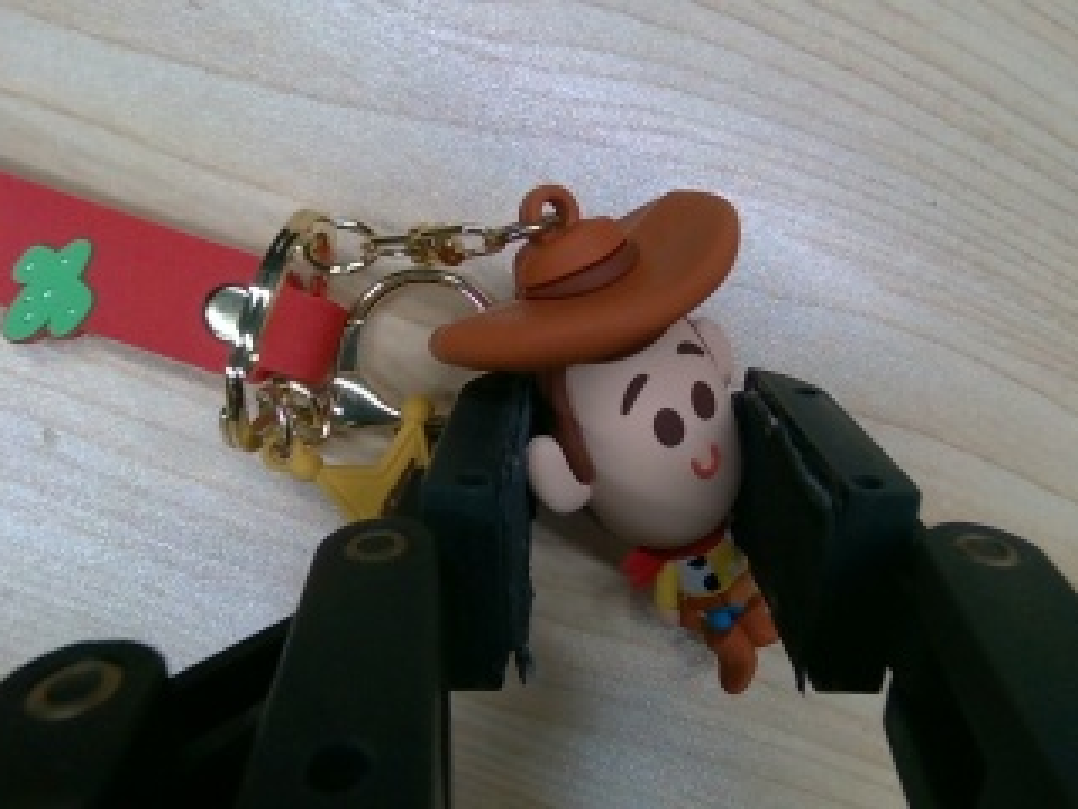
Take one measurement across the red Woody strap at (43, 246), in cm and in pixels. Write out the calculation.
Real size: about 2.0 cm
Opposite edges: (13, 340), (61, 193)
Size in the image = sqrt((61 - 13)^2 + (340 - 193)^2) = 155 px
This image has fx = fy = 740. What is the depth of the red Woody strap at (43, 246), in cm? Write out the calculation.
Distance from the camera = focal length * real size / size in the image = 740 * 2.0 / 155 = 9.5 cm
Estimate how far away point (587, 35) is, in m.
0.110
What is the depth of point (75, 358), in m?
0.099
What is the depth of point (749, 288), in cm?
11.7
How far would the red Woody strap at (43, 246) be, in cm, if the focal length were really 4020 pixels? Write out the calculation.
Distance from the camera = focal length * real size / size in the image = 4020 * 2.0 / 155 = 51.9 cm
